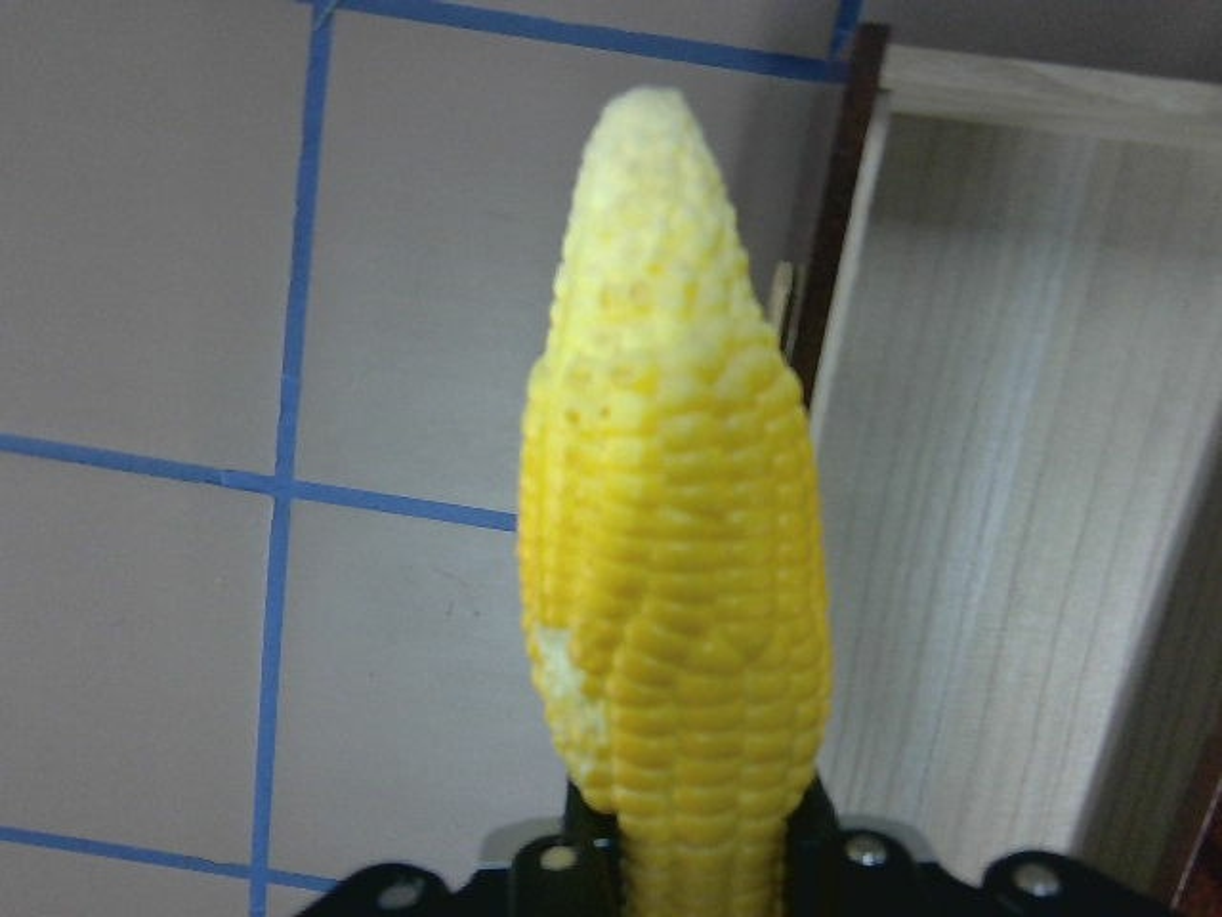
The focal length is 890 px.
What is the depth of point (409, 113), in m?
0.42
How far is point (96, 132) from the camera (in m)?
0.43
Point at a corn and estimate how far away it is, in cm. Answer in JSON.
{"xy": [673, 549], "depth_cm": 11.2}
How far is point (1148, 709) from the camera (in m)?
0.37
